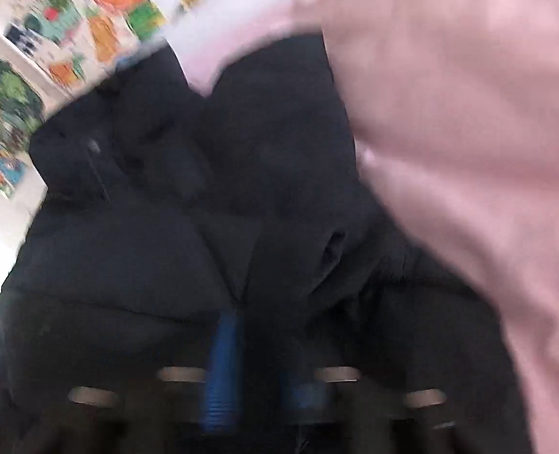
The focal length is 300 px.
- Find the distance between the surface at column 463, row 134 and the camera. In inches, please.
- ~5.1 in
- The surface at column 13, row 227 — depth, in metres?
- ~0.815 m
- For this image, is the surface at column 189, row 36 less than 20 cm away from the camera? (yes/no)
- no
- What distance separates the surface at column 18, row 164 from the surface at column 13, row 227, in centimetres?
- ~39.6 cm
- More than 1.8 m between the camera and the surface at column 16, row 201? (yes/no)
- no
